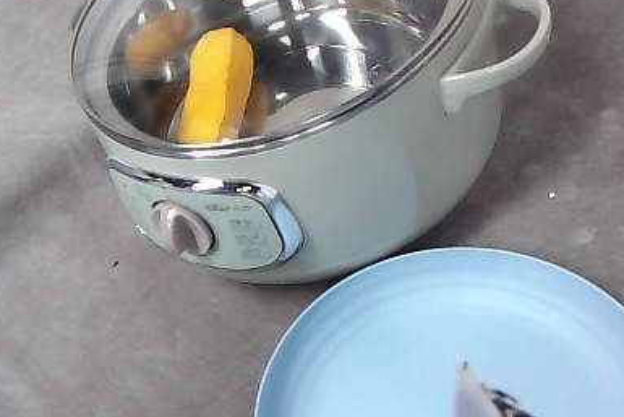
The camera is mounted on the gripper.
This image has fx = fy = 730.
Input: Does the knob near 183,229 surpass 0.02 metres in width?
Output: yep
